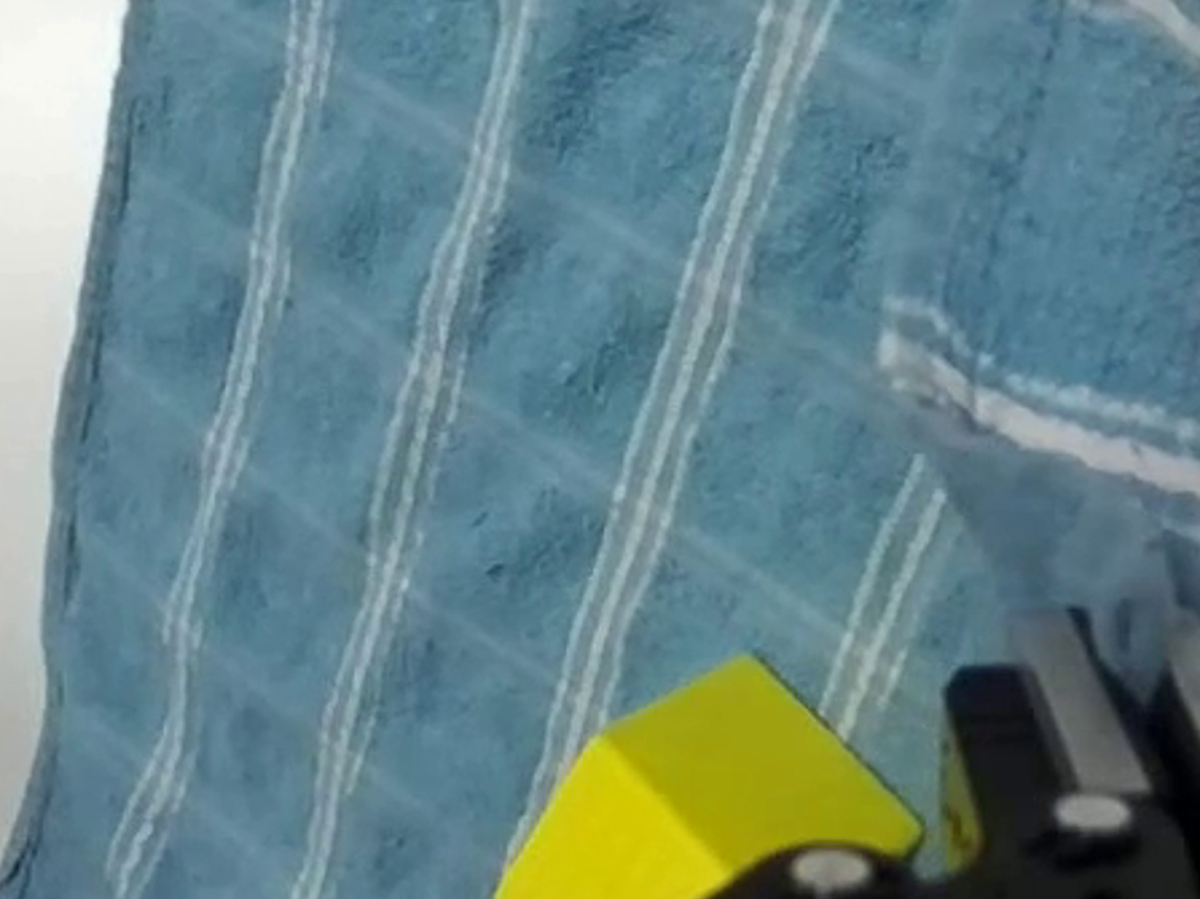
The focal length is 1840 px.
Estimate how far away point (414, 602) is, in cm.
40.8
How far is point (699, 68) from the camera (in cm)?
33.2
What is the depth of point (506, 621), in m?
0.393
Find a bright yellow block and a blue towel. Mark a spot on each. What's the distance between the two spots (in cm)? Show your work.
Bright yellow block: at (710, 779), depth ≈ 32.2 cm
Blue towel: at (723, 283), depth ≈ 34.0 cm
Difference in the image plane ≈ 8.9 cm
Depth difference = 34.0 − 32.2 = 1.8 cm
Distance = √(difference in the image plane² + depth difference²) = √(8.9² + 1.8²) = 9.1 cm
